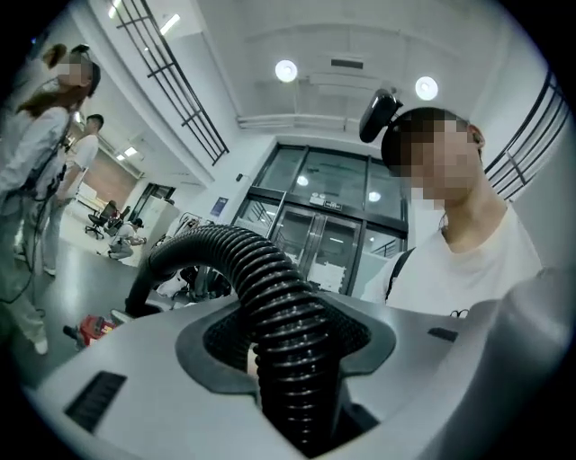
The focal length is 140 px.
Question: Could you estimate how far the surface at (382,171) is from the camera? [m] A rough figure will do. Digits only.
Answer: 2.9

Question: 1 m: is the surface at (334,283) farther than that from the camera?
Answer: yes

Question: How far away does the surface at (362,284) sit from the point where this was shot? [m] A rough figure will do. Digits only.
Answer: 2.1

